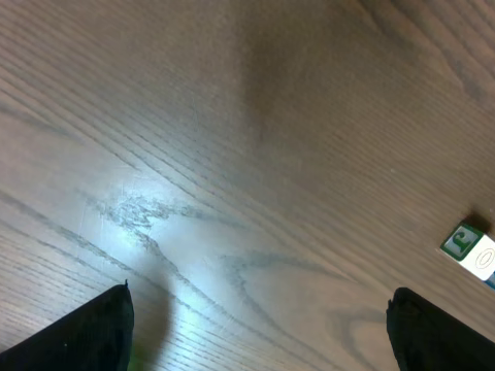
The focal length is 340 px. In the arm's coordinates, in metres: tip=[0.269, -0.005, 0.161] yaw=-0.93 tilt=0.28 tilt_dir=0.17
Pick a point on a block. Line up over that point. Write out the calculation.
Block: at (468, 245)
Going straight down, the gripper lands at: (231, 184)
Gap right in the picture: about 0.190 m
Gap up in the picture: about -0.049 m
Picture right, in the arm's axes = (cos(yaw), sin(yaw)) = (cos(-0.93), sin(-0.93)) = (0.598, -0.802)
Picture up, in the arm's axes = (-sin(yaw), cos(yaw)) = (0.802, 0.598)
Move = gap right * picture right + gap up * picture up = 0.190 * (0.598, -0.802) + (-0.049) * (0.802, 0.598) = (0.074, -0.182) m
Target = tip + move = (0.269, -0.005) + (0.074, -0.182) = (0.343, -0.187) m
Distance to move = sqrt(0.074^2 + (-0.182)^2) = 0.196 m
Lined up to begin with (within 0.02 m)? 0.196 >= 0.02, so no
